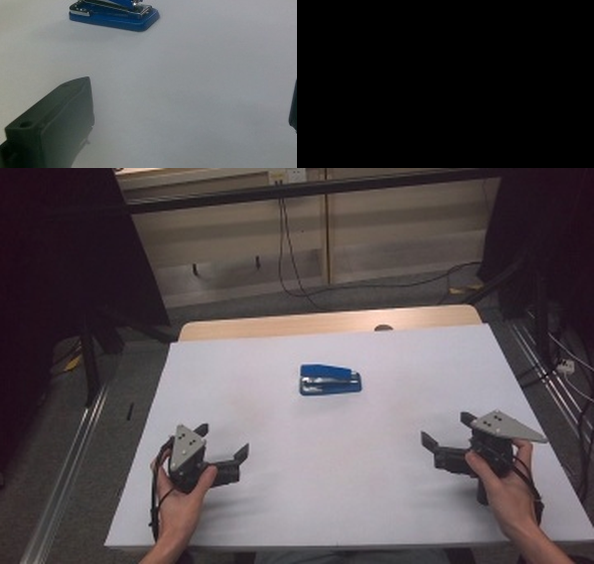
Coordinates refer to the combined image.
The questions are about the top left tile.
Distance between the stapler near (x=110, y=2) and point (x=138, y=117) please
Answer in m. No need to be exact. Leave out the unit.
0.18
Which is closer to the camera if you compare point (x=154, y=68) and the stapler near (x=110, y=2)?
point (x=154, y=68)
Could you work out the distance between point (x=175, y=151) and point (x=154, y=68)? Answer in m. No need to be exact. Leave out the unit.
0.09
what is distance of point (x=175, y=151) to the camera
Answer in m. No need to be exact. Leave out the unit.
0.16
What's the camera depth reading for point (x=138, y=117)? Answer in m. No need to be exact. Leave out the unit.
0.18
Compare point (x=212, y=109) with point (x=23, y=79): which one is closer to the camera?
point (x=212, y=109)
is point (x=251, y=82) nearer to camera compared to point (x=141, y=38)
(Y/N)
Y.
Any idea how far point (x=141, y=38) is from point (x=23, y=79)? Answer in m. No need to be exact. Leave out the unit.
0.13
